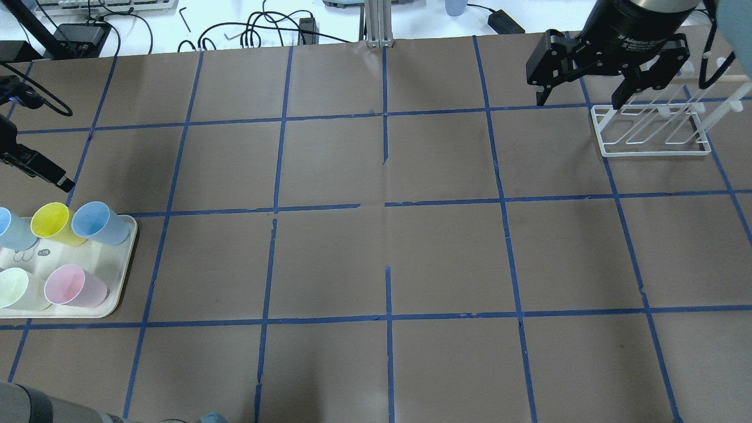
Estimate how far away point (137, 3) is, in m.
1.284
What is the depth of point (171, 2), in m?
1.294
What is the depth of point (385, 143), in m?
0.947
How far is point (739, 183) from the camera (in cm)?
86.4
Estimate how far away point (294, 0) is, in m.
1.283
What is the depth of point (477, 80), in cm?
100.5
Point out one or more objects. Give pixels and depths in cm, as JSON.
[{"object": "black power adapter", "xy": [499, 21], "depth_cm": 116.4}, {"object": "cream plastic tray", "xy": [59, 311], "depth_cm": 82.1}, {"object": "pale green plastic cup", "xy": [19, 288], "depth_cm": 80.0}, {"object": "blue cup on desk", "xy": [453, 7], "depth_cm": 118.3}]
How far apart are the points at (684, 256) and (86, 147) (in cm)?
133.7
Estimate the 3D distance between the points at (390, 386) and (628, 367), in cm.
42.5
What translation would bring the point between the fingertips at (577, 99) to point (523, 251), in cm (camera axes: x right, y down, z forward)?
4.5, 22.1, 31.7
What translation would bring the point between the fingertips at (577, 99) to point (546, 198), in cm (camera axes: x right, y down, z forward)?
10.8, 11.2, 35.7
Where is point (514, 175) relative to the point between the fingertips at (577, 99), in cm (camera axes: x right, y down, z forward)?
5.2, 6.2, 38.8
